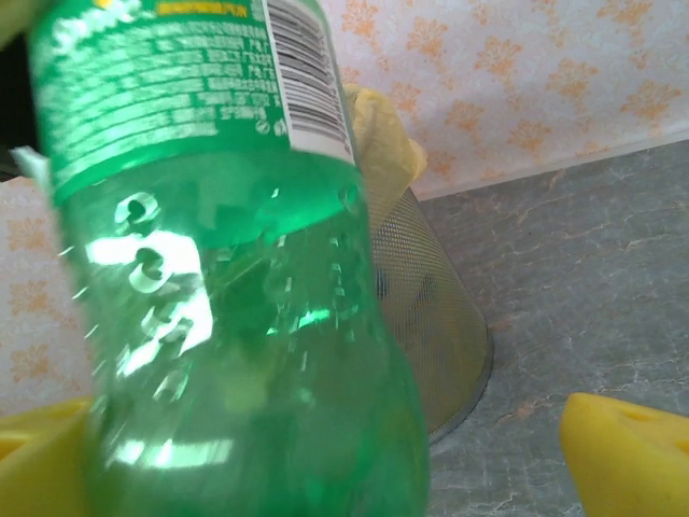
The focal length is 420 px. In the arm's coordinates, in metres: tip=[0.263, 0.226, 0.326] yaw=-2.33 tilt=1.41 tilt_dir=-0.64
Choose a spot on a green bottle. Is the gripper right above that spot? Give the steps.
Green bottle: pixel (215, 302)
Where the gripper would land: (350, 413)
Offset right in the picture ≈ 0.006 m, after correcting for the viewing angle (in raw pixels, the point is left of the landing spot)
Offset up in the picture ≈ -0.006 m, after correcting for the viewing angle (in raw pixels, the point is above the landing spot)
Picture right, in the arm's axes = (cos(yaw), sin(yaw)) = (cos(-2.33), sin(-2.33)) = (-0.688, -0.725)
Picture up, in the arm's axes = (-sin(yaw), cos(yaw)) = (0.725, -0.688)
Move = offset right · picture right + offset up · picture up = 0.006 · (-0.688, -0.725) + (-0.006) · (0.725, -0.688) = (-0.008, 0.000) m
Goal = tip + move = (0.263, 0.226) + (-0.008, 0.000) = (0.255, 0.226) m
Length of the move = √((-0.008)² + 0.000²) = 0.008 m
Lined up (within 0.02 m)? 0.008 < 0.02, so yes
